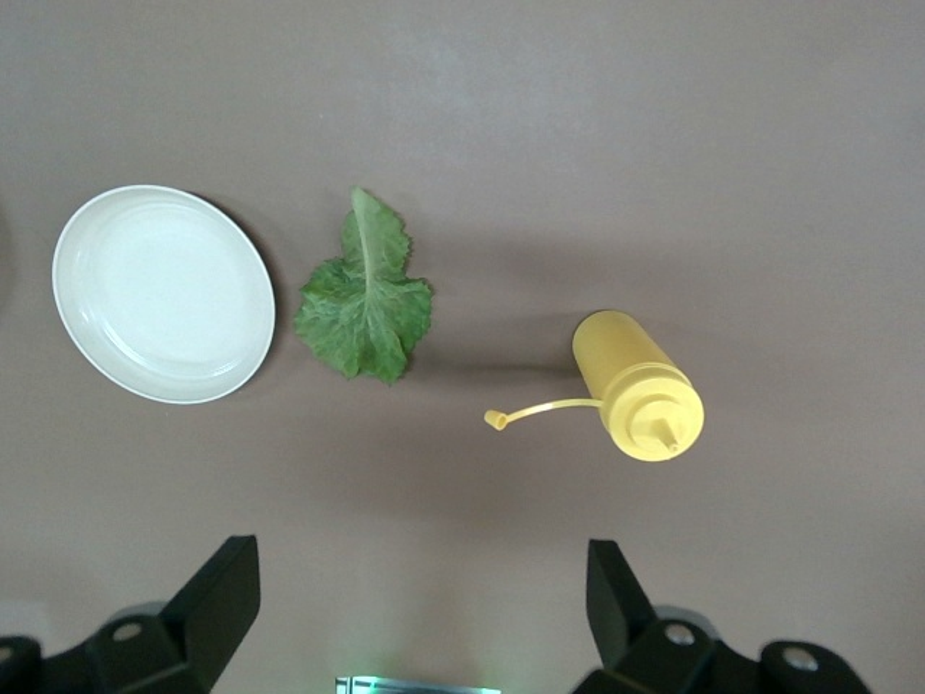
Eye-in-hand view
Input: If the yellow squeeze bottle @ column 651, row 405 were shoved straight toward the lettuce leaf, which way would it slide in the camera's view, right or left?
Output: left
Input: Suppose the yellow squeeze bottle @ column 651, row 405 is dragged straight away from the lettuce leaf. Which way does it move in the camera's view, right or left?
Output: right
